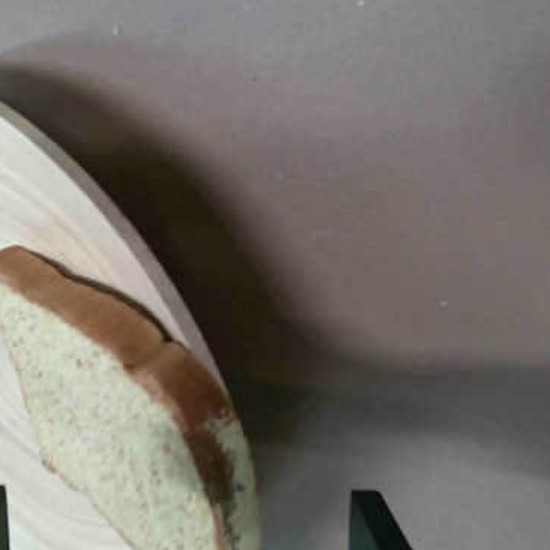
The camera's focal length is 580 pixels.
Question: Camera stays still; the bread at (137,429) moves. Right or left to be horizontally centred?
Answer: Right.

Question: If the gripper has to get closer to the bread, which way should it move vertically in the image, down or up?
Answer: Up.

